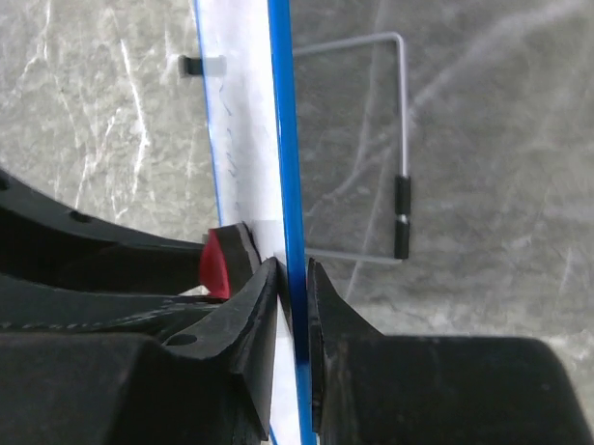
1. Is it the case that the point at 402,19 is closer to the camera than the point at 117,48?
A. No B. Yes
B
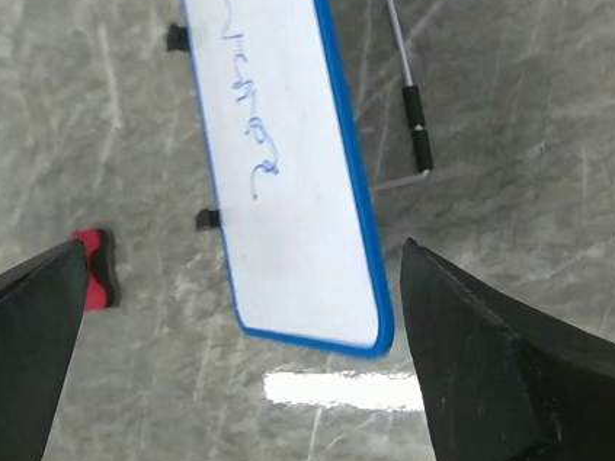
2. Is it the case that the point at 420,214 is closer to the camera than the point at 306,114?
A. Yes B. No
B
